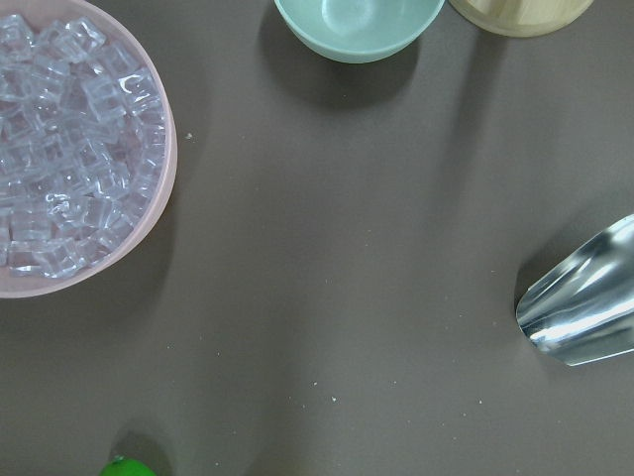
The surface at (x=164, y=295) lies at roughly 37.5 cm from the camera.
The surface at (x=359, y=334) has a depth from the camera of 37.1 cm.
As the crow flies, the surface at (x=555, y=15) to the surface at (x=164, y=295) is 39.5 cm.
